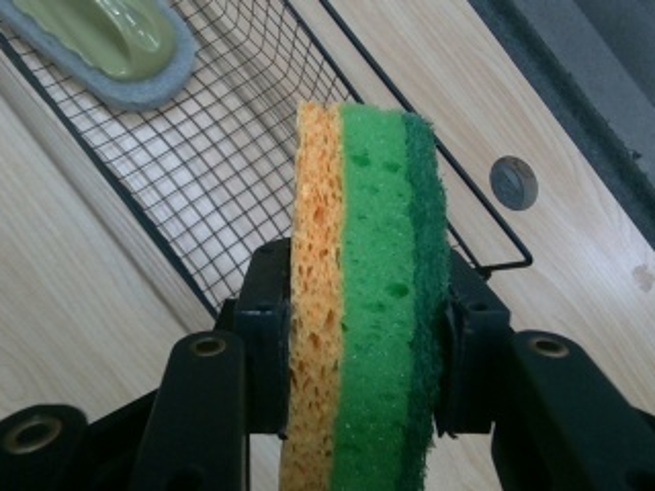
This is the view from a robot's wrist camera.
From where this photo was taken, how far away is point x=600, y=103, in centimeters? 129 centimeters.
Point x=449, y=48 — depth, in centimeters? Roughly 39 centimeters from the viewpoint.
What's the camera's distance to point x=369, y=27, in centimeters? That's 37 centimeters.
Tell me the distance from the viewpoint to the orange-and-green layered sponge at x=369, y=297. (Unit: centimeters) Maybe 8 centimeters.
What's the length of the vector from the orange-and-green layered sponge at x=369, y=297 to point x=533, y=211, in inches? The distance is about 14 inches.
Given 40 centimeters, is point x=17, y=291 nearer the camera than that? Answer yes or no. yes
